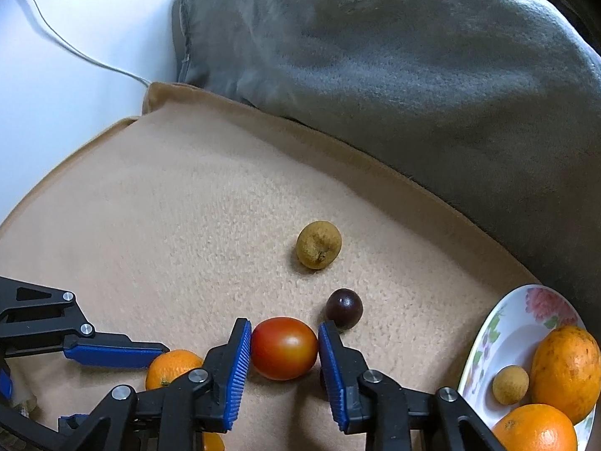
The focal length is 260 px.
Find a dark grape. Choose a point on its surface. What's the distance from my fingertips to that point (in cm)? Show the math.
Where the fingertips would meet: pixel (283, 334), depth ≈ 12.9 cm
Dark grape: pixel (344, 308), depth ≈ 12.8 cm
Ahead = object depth - fingertip depth = 12.8 - 12.9 = -0.1 cm
Right of the fingertips ≈ 3.1 cm
Down from the fingertips ≈ -1.3 cm
Distance = sqrt(ahead^2 + right^2 + down^2) = sqrt((-0.1)^2 + 3.1^2 + (-1.3)^2) = 3.4 cm
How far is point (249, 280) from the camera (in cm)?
15.8
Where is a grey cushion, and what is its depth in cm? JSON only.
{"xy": [406, 81], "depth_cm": 11.5}
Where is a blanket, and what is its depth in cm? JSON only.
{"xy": [175, 232], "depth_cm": 18.0}
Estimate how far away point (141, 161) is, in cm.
23.2
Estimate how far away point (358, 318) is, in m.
0.130
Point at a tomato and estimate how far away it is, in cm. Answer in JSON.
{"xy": [284, 348], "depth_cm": 11.0}
